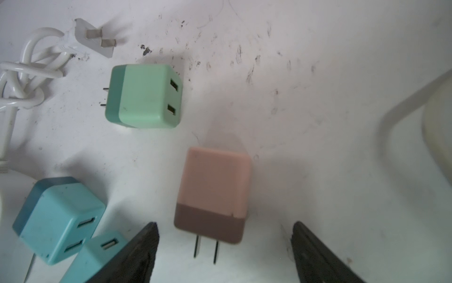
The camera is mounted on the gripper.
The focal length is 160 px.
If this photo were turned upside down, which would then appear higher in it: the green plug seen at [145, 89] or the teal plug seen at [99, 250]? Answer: The teal plug.
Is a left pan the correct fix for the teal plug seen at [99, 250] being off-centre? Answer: Yes.
